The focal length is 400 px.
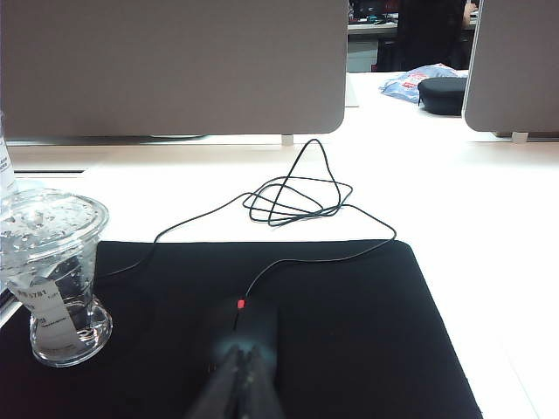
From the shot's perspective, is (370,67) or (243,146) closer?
(243,146)

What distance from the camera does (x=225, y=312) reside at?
300 millimetres

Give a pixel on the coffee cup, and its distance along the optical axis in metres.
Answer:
(57,276), 0.248 metres

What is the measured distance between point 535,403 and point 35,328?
1.102 feet

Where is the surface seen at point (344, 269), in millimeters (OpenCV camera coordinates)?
(58, 59, 382)

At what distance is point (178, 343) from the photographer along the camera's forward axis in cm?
30.7

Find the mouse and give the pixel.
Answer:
(244, 326)

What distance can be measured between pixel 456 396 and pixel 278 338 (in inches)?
4.81

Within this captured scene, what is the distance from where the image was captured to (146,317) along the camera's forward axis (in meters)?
0.334

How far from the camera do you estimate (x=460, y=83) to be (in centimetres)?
87.3

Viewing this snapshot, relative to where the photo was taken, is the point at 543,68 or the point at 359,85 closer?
the point at 543,68

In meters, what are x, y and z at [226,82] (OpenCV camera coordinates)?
(-0.098, -0.213, 0.674)

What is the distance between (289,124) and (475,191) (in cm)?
32.4

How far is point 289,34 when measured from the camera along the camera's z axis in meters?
0.628

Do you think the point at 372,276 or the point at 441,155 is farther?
the point at 441,155

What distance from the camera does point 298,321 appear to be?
322 mm

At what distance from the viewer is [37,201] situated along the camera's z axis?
28.8cm

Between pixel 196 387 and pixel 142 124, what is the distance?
567 millimetres

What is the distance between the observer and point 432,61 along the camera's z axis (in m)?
3.208
